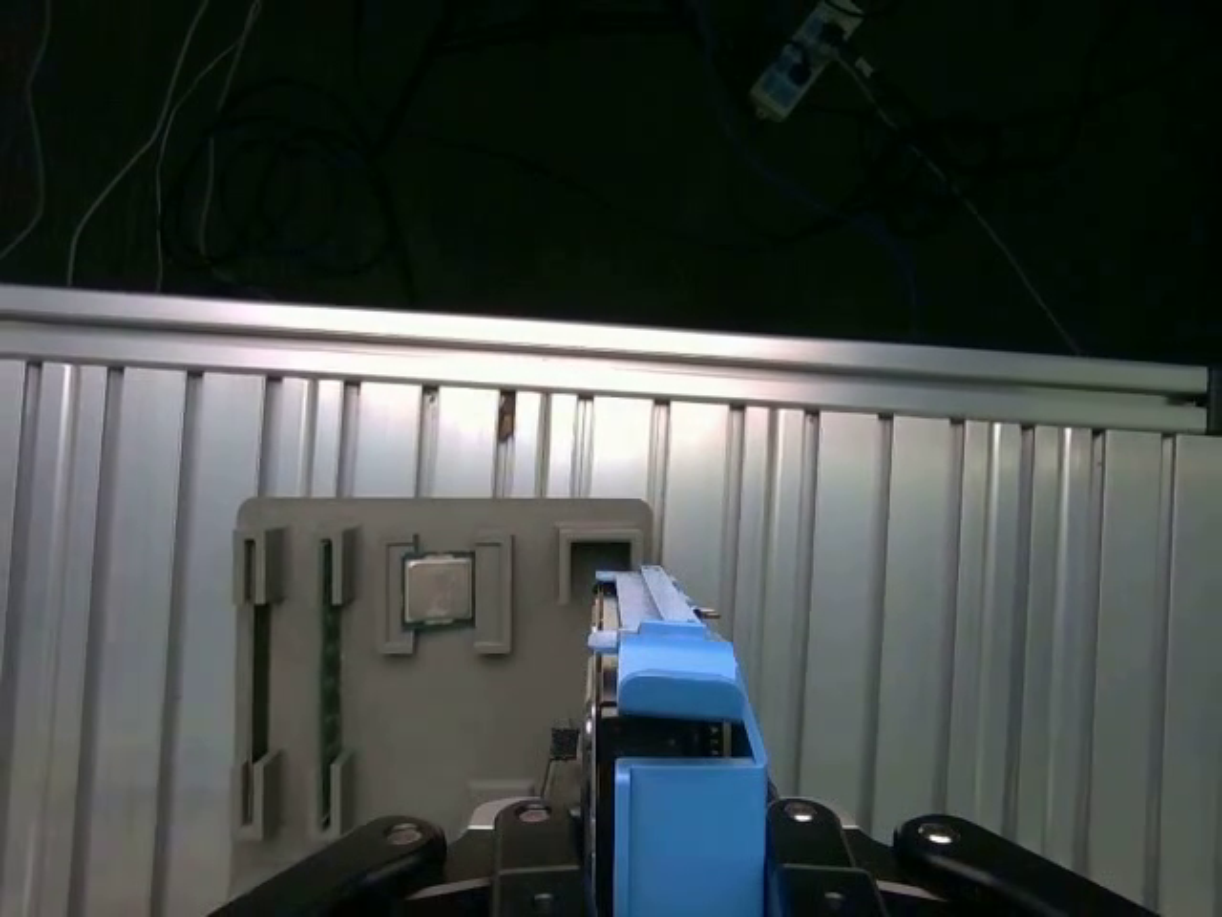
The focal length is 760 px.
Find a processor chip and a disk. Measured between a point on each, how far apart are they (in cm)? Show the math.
Processor chip: at (438, 589), depth: about 37.0 cm
Disk: at (673, 696), depth: about 11.3 cm
Offset in the image plane: about 9.7 cm
Depth offset = 37.0 - 11.3 = 25.7 cm
Distance = sqrt(offset in the image plane^2 + depth offset^2) = sqrt(9.7^2 + 25.7^2) = 27.5 cm
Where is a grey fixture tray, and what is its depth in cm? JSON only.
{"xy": [304, 554], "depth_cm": 37.3}
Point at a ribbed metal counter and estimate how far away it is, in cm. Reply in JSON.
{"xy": [955, 574], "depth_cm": 40.2}
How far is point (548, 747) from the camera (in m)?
0.38
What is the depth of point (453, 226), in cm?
122.0
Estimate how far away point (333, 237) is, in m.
1.21
